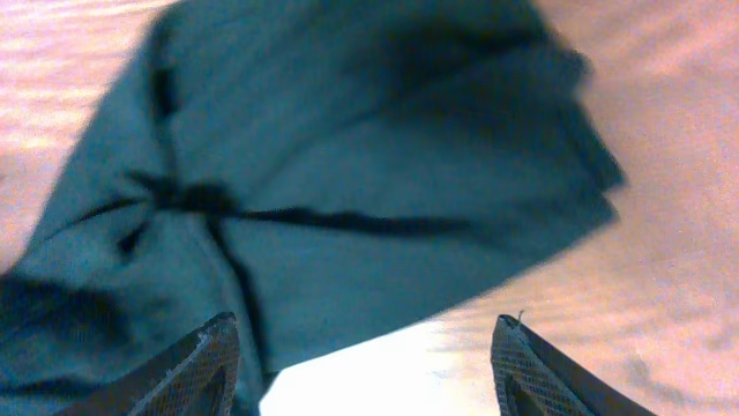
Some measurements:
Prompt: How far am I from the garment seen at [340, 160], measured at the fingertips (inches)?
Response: 6.2 in

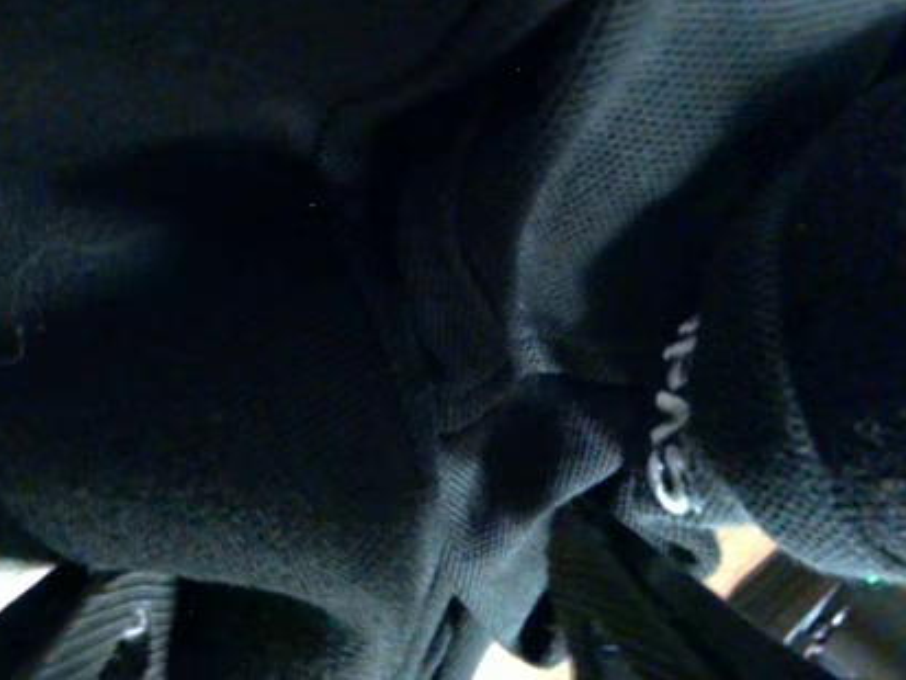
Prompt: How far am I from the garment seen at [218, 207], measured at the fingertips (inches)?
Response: 2.0 in

